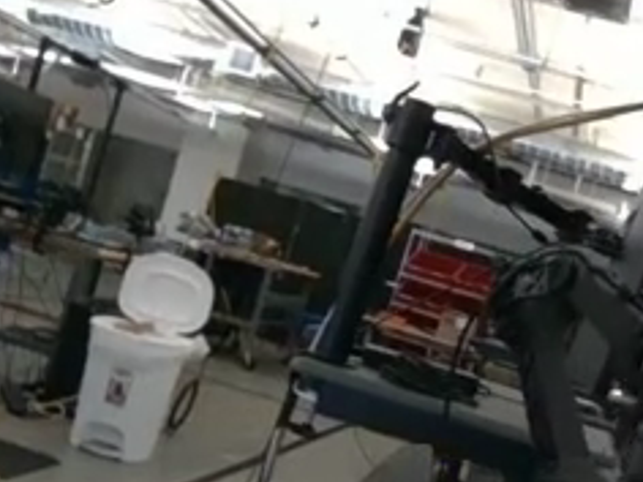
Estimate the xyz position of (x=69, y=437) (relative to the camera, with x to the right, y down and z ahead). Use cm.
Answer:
(-96.9, 77.8, 361.9)

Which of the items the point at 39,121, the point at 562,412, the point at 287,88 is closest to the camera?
the point at 562,412

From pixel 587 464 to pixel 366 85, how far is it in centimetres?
483.9

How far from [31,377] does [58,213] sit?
700mm

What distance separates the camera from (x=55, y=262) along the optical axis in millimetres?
4195

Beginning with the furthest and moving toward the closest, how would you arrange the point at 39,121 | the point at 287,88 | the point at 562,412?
the point at 287,88
the point at 39,121
the point at 562,412

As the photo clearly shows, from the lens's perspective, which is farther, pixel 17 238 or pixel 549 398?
pixel 17 238

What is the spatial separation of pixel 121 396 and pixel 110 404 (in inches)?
2.10

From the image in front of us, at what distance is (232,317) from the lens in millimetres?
5499

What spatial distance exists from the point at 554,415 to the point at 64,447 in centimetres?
302.1

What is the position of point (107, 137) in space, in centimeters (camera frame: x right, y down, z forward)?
(-122.1, -59.0, 559.0)

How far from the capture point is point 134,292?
3.695m

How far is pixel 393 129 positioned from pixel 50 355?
3031 mm

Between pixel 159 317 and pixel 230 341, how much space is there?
1.899 metres

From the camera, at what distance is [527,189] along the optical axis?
128.2 cm

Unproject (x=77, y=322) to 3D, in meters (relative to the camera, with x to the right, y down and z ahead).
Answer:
(-0.993, 0.353, 3.894)

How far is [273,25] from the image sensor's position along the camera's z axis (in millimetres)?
5495

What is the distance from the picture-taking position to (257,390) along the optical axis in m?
5.221

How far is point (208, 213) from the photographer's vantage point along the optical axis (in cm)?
551.6

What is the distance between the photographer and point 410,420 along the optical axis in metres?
1.094

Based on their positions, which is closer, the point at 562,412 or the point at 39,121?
the point at 562,412

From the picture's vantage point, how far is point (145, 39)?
18.317 ft
